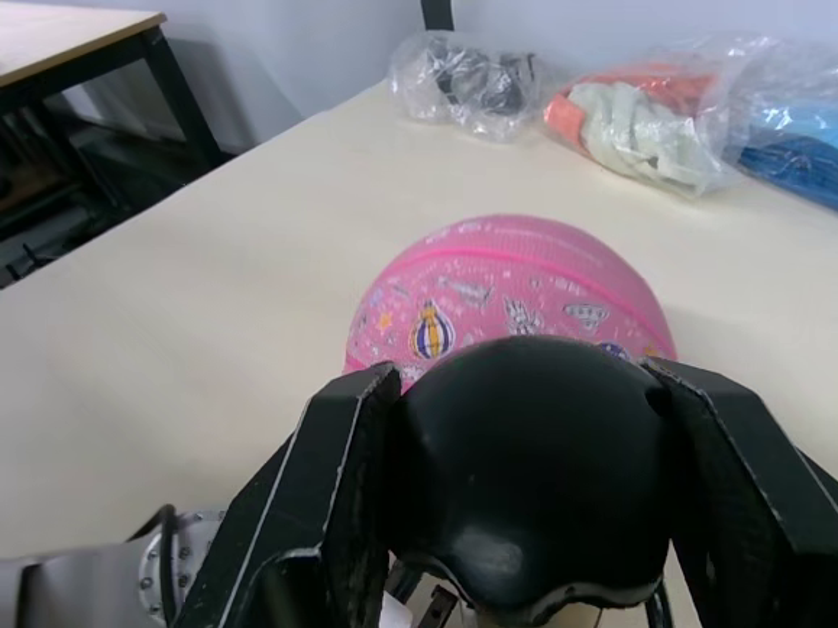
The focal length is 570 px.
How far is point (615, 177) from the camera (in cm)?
58.2
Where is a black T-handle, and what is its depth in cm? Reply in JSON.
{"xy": [528, 471], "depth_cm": 7.1}
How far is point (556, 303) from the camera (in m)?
0.251
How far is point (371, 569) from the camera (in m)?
0.073
